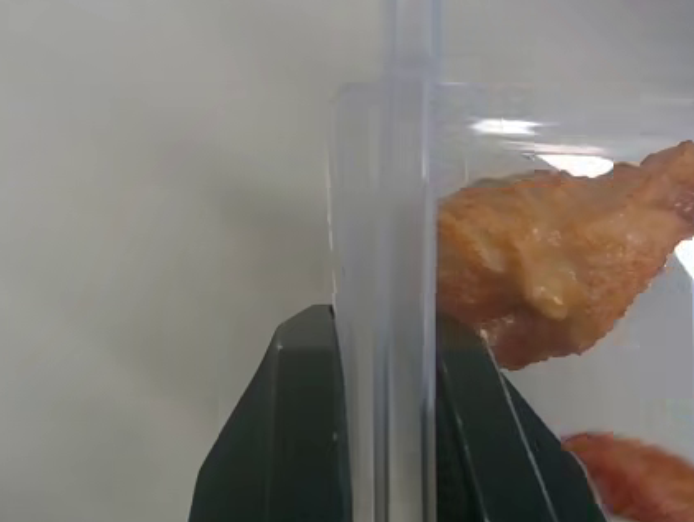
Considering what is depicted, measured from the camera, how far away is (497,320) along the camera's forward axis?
96 mm

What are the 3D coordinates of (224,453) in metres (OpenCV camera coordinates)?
(-0.013, 0.020, 0.067)

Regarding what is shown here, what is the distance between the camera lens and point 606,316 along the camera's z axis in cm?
9.9

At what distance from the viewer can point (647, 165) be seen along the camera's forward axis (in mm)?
111

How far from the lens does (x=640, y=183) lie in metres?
0.106

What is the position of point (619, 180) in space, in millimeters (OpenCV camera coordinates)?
(44, -13, 107)

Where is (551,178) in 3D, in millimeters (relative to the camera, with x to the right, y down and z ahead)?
(33, -13, 105)

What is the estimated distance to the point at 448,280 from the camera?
0.095 m

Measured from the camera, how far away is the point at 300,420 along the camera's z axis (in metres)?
0.067

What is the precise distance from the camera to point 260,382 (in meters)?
0.074

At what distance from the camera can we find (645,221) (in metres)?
0.103

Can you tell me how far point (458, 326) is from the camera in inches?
3.30
